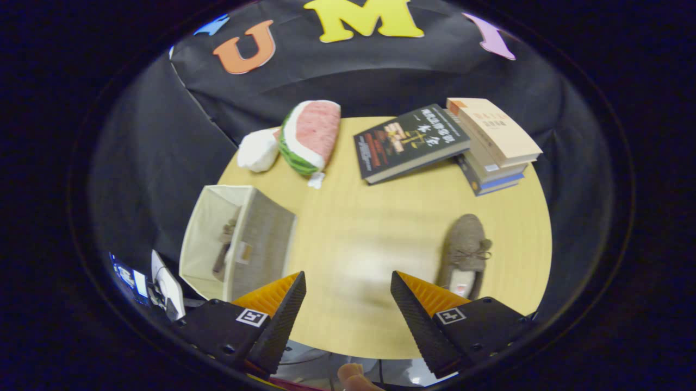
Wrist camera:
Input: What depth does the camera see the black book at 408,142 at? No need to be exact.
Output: around 0.37 metres
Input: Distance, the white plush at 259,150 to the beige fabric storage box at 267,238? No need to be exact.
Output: around 0.33 metres
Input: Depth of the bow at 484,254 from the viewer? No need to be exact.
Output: around 0.20 metres
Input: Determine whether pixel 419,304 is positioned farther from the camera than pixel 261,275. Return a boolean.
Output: false
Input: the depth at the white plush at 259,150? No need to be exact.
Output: around 0.46 metres
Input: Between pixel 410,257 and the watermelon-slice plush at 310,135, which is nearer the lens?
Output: pixel 410,257
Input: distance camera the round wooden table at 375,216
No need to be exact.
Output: around 0.37 metres
